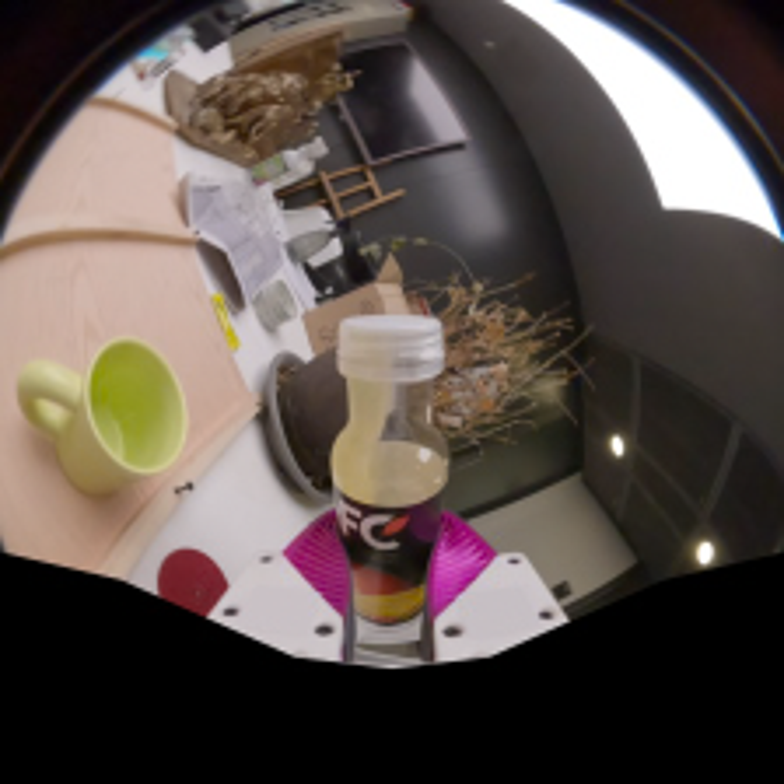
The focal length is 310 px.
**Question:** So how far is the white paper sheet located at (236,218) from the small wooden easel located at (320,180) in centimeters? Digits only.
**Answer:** 198.3

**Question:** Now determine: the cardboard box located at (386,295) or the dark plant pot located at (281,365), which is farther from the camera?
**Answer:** cardboard box

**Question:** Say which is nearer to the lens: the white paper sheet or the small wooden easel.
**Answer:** white paper sheet

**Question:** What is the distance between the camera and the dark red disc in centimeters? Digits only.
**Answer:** 17.8

